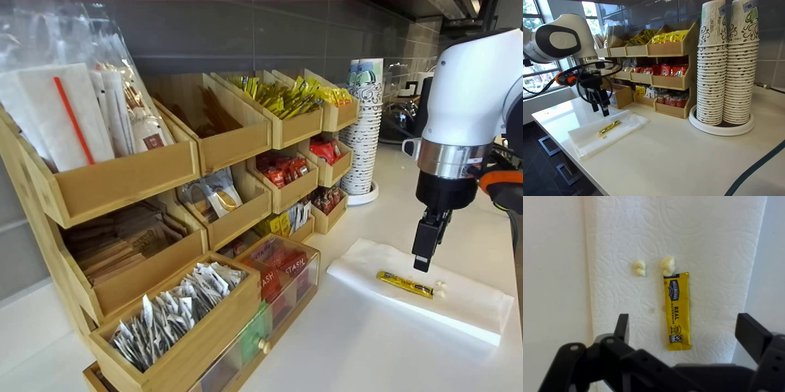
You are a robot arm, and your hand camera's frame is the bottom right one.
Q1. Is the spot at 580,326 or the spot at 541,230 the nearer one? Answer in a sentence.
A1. The spot at 541,230 is the nearer one.

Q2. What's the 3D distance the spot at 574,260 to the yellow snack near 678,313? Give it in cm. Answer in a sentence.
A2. My estimate is 13.7 cm.

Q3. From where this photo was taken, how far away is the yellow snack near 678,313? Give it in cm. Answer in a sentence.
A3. Its depth is about 24.3 cm.

